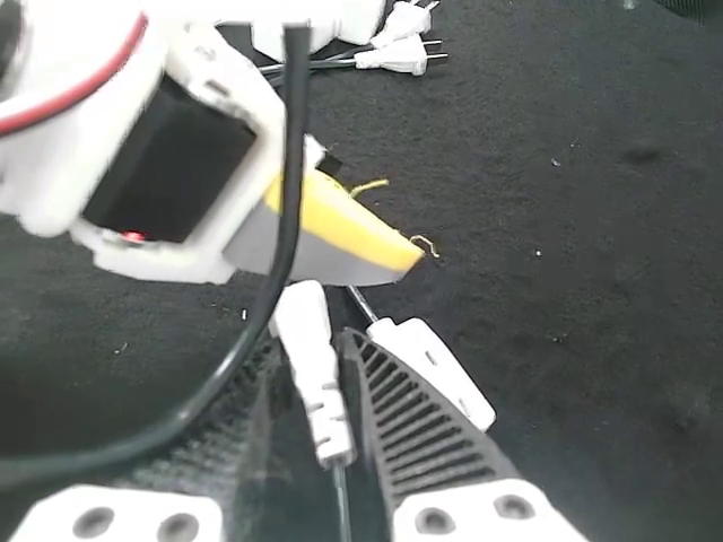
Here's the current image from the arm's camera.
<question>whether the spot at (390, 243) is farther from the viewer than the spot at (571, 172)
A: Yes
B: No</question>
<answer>B: No</answer>
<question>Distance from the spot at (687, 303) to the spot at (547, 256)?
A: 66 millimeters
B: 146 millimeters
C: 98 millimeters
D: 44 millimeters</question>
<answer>A: 66 millimeters</answer>
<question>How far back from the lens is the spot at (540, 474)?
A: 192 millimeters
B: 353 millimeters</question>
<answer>A: 192 millimeters</answer>
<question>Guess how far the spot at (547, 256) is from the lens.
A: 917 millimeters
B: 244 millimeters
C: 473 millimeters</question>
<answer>B: 244 millimeters</answer>
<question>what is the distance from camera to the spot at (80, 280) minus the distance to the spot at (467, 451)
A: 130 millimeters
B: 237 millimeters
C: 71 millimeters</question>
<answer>A: 130 millimeters</answer>
